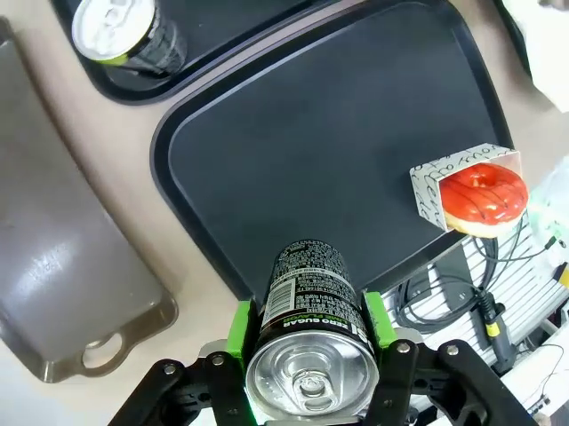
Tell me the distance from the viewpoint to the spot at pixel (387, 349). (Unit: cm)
10.0
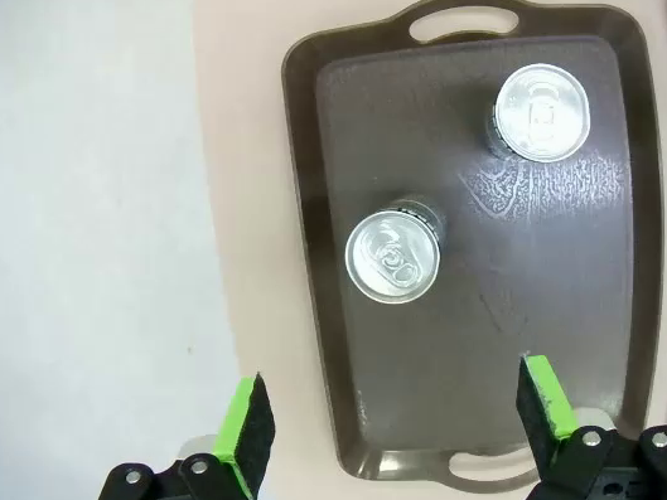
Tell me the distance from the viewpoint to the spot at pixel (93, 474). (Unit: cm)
53.5
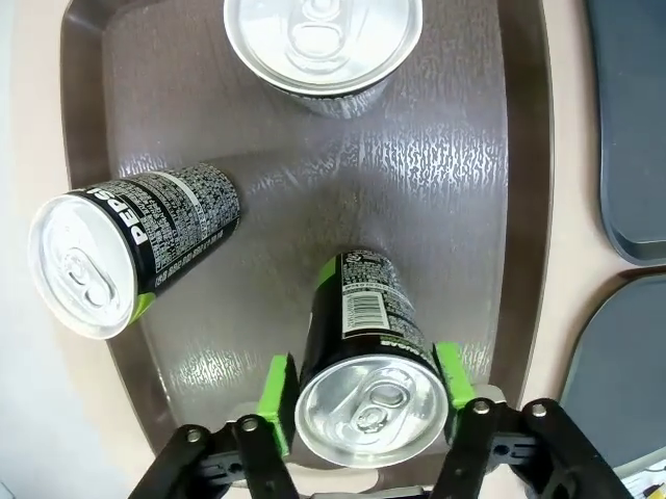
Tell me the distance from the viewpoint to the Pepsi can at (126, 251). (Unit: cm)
10.5
